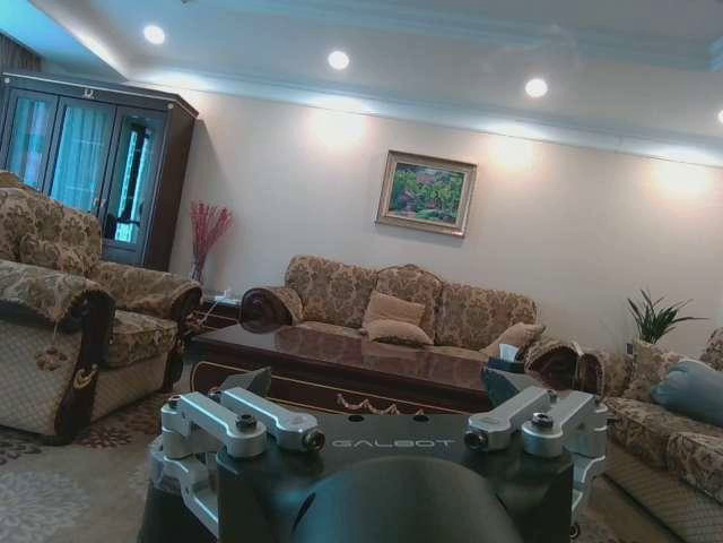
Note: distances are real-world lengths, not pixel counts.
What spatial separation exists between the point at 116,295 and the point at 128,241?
143.8 centimetres

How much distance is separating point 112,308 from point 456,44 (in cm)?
275.7

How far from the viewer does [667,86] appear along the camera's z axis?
3.101 meters

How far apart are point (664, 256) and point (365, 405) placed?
334.1 cm

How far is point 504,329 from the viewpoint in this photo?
11.532 feet

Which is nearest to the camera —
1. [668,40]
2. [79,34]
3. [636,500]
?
[636,500]

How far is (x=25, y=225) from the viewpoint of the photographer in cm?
210.7

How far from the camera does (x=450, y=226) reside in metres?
3.910

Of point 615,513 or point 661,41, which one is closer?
point 615,513

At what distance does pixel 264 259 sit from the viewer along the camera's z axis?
158.13 inches

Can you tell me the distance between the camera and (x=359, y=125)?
4.004 meters

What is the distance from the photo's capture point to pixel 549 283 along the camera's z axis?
383.1 cm

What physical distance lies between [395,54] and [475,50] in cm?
59.3

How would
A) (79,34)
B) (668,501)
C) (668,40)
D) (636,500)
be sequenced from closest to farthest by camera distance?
(668,501), (636,500), (668,40), (79,34)

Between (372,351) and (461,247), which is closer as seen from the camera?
(372,351)

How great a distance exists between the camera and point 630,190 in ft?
12.491

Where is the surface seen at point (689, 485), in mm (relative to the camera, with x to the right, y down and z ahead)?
(1358, 860, 1785)

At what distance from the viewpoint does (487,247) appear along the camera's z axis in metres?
3.885

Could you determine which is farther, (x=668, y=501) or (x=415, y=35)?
(x=415, y=35)

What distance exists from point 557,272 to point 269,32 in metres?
3.054

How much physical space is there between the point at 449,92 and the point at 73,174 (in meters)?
3.305

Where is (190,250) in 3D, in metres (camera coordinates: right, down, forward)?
(-1.522, -0.218, 4.079)

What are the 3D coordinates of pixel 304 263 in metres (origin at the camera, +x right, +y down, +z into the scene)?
(-0.426, -0.094, 3.705)
